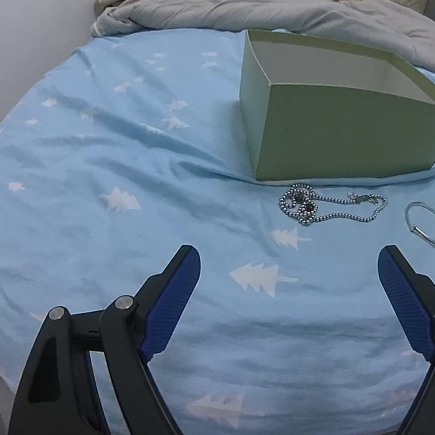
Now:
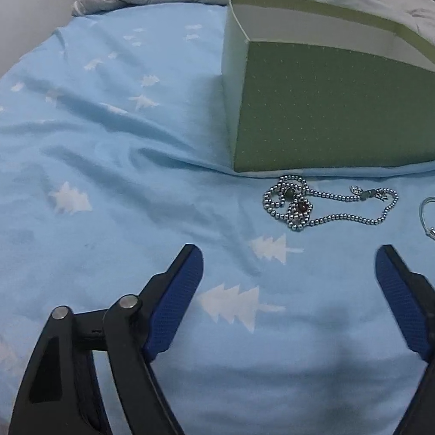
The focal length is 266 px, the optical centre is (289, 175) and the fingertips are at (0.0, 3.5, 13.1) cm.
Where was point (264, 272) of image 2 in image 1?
[281, 254]
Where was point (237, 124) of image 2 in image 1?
[260, 146]
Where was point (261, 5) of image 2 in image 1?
[274, 42]
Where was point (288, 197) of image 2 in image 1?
[299, 200]
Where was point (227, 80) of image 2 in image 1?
[246, 106]
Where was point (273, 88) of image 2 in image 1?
[287, 118]
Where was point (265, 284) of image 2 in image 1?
[282, 263]
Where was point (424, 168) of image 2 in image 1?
[411, 178]
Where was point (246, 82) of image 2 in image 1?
[268, 114]
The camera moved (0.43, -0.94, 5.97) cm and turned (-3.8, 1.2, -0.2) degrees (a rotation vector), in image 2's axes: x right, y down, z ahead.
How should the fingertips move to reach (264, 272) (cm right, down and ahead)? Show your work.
Match in image 1: (281, 254)
Lens distortion: small
With the camera's turn undone = (281, 254) rotated by (3.8, -1.2, 0.2) degrees = (275, 235)
Shift in y = 235 - 272 = -37 px
Pixels from centre = 235 - 175 = 60 px
Depth = (focal length * move down - pixels from centre * move ahead) / shift = (266 * (-0.94) - 60 * 5.97) / (-37) = (-250.04 - 358.2) / (-37) = -608.24 / (-37) = 16.4 cm
Right of the camera ≈ -1.6 cm
Down from the camera ≈ 6.3 cm
Offset = (right, down, depth) - fingertips = (-1.6, 6.3, 16.4) - (0.0, 3.5, 13.1) = (-1.6, 2.8, 3.3) cm
Would the fingertips close on that exact spot? no
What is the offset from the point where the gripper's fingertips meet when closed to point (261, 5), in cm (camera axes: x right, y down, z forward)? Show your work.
Match in image 1: (274, 42)
Lens distortion: too large to triangulate
Estimated depth ≈ 25.9 cm
Right of the camera ≈ -3.2 cm
Down from the camera ≈ -19.5 cm
Offset = (right, down, depth) - fingertips = (-3.2, -19.5, 25.9) - (0.0, 3.5, 13.1) = (-3.2, -23.0, 12.8) cm
Would the fingertips close on that exact spot? no
